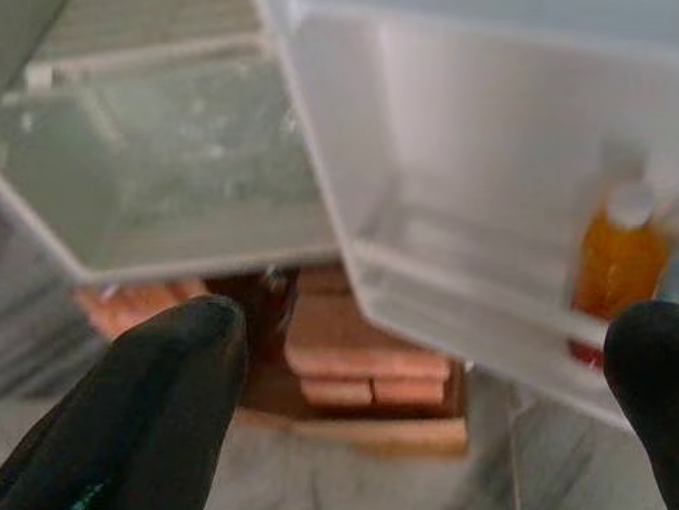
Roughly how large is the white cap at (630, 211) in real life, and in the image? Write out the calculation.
Physical size ≈ 3.0 cm
Opposite edges: (630, 183), (630, 228)
Apparent size = 228 − 183 = 45 px
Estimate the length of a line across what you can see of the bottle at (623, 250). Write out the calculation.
Physical size ≈ 5.7 cm
Opposite edges: (583, 244), (666, 258)
Apparent size = √((666 − 583)² + (258 − 244)²) = 84 px
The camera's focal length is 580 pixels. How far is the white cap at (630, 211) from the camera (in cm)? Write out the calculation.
Depth = focal length × physical size / apparent size = 580 × 3.0 / 45 = 38.7 cm
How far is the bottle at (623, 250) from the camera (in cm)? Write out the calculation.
Depth = focal length × physical size / apparent size = 580 × 5.7 / 84 = 39.4 cm
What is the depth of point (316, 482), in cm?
83.0
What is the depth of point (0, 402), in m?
0.97
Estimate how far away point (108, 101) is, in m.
0.70
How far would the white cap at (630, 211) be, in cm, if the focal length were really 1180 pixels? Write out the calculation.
Depth = focal length × physical size / apparent size = 1180 × 3.0 / 45 = 78.7 cm
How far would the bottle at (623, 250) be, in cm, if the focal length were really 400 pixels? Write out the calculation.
Depth = focal length × physical size / apparent size = 400 × 5.7 / 84 = 27.1 cm
